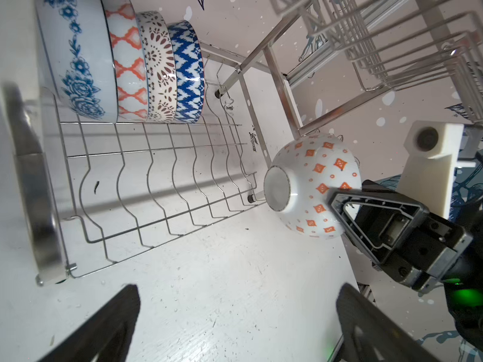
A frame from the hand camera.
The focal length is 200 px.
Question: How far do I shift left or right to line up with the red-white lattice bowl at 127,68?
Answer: left: 9.4 centimetres

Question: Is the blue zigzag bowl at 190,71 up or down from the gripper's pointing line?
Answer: up

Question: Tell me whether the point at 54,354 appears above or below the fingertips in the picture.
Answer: below

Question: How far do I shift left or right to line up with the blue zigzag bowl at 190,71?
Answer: left: 4.8 centimetres

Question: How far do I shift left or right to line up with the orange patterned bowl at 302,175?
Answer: right: 6.6 centimetres

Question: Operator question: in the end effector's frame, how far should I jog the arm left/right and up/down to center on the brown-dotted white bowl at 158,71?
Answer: left: 7.4 centimetres, then up: 8.4 centimetres

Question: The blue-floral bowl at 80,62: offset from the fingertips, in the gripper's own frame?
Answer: left: 12.0 centimetres, then up: 9.1 centimetres, then forward: 11.8 centimetres

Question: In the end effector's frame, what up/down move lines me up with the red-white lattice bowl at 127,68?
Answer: up: 8.6 centimetres

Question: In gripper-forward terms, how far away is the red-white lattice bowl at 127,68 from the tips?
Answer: 14.0 centimetres

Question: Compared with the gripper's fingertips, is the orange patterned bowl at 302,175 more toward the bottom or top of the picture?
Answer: top

